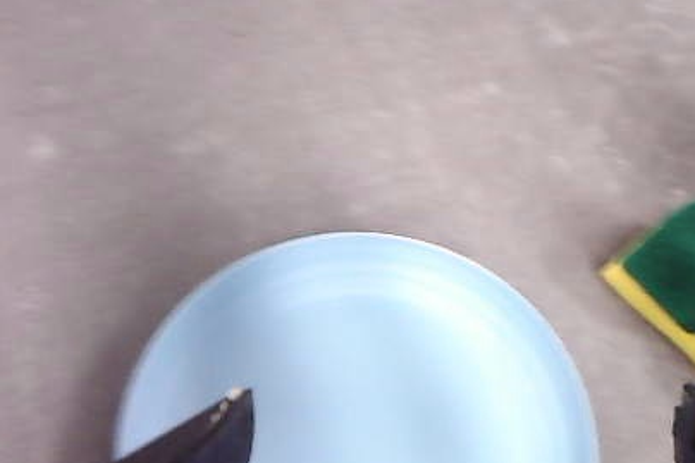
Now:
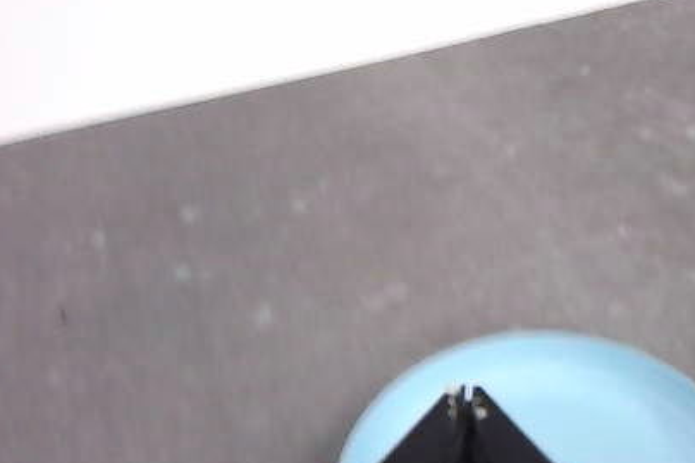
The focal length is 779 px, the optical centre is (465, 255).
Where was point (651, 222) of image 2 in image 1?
[525, 81]
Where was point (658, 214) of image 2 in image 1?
[534, 70]
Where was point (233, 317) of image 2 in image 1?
out of view
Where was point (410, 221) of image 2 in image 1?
[242, 33]
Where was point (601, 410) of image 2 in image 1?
[439, 324]
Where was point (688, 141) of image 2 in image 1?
out of view
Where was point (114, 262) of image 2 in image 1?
out of view
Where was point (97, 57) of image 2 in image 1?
out of view
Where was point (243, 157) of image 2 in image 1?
out of view
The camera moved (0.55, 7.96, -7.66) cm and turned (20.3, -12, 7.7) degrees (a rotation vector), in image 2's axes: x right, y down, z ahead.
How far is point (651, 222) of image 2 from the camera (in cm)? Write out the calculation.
Match in image 1: (525, 81)
Lens distortion: small
Without the rotation = (525, 81) rotated by (-20.3, 12, -7.7) degrees = (687, 341)
Shift in y = 341 - 222 = 119 px
Pixels from centre = 341 - 255 = 86 px
Depth = (focal length · move down - pixels from centre · move ahead) / shift = (779 · 7.96 - 86 · (-7.66)) / 119 = (6200.84 - (-658.76)) / 119 = 6859.6 / 119 = 57.6 cm
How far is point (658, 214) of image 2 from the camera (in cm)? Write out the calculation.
Match in image 1: (534, 70)
Lens distortion: small
Without the rotation = (534, 70) rotated by (-20.3, 12, -7.7) degrees = (694, 329)
Shift in y = 329 - 214 = 115 px
Pixels from centre = 329 - 255 = 74 px
Depth = (focal length · move down - pixels from centre · move ahead) / shift = (779 · 7.96 - 74 · (-7.66)) / 115 = (6200.84 - (-566.84)) / 115 = 6767.68 / 115 = 58.8 cm
